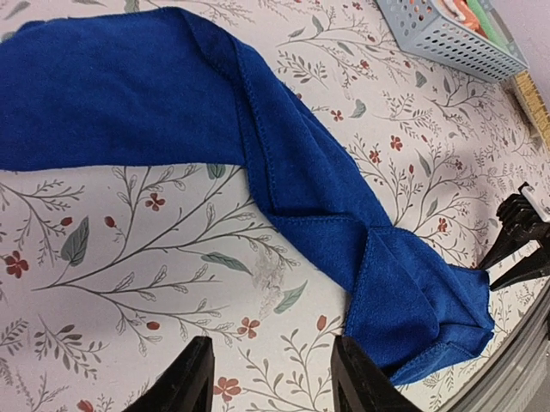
Distance from the fingertips to the basket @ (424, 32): 34.8 centimeters.
Distance from the fingertips to the cloth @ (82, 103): 19.9 centimeters.
